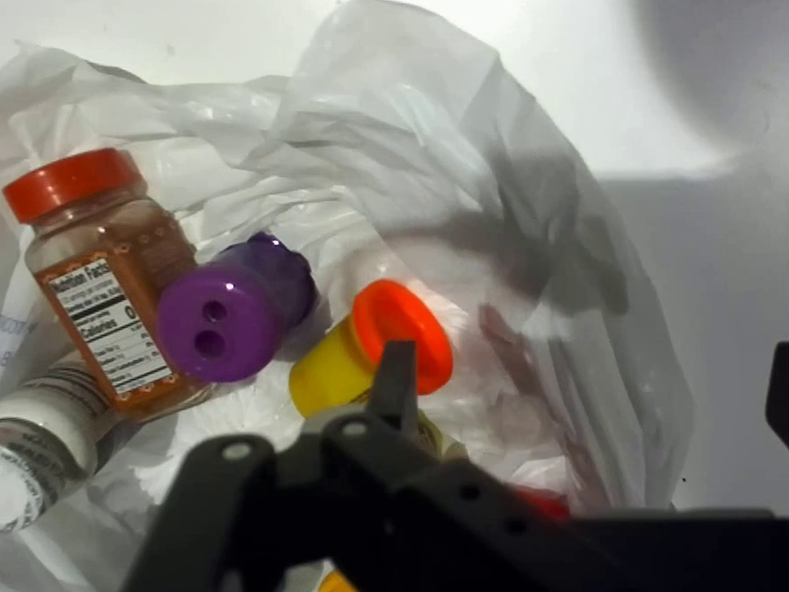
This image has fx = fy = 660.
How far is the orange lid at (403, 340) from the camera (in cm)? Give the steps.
Physical size ≈ 5.1 cm
Edges: (365, 288), (439, 388)
Size in the image = √((439 − 365)² + (388 − 288)²) = 124 px
Distance from the camera = focal length × physical size ÷ size in the image = 660 × 5.1 ÷ 124 = 27.1 cm
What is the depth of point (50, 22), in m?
0.270
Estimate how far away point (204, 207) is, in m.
0.277
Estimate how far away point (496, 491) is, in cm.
9.2
